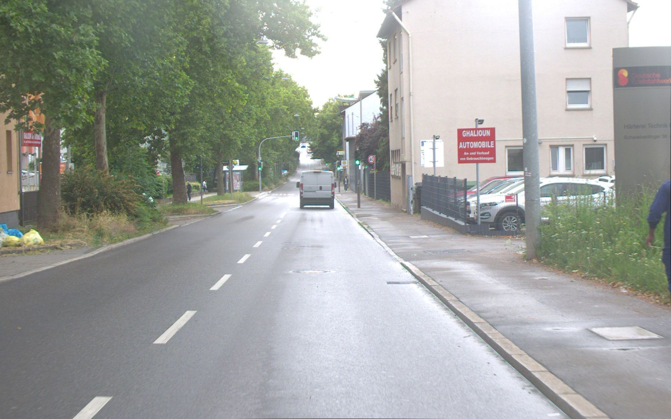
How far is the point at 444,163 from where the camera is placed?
48250 millimetres

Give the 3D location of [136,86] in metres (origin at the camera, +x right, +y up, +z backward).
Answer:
(-6.56, 3.94, -39.81)

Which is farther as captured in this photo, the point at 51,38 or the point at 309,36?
the point at 309,36

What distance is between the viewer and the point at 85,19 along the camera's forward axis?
2517cm

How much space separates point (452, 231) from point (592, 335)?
77.7ft

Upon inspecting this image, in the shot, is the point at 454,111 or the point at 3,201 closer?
the point at 3,201

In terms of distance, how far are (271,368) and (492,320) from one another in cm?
368

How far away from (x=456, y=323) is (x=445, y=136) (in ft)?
115

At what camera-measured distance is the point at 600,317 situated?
42.5 ft

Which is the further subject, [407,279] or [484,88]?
[484,88]

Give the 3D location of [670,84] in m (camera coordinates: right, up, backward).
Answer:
(6.19, 2.20, -21.95)

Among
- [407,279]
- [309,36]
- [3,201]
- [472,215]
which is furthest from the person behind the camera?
[309,36]

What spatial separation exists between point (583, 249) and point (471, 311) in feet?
21.4

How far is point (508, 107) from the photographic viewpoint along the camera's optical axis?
182 feet

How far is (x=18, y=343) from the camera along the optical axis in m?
11.8

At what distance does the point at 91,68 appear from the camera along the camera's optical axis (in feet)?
83.5

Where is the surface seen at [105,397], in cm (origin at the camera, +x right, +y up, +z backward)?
(-166, -140, -875)

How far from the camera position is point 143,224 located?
3543 centimetres

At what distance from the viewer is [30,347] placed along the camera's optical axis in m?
11.3

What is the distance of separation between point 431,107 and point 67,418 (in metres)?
48.2

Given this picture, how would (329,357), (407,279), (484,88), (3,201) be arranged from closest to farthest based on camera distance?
(329,357)
(407,279)
(3,201)
(484,88)

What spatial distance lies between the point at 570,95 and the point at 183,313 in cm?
4333

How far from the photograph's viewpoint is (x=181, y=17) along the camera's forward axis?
1252 inches
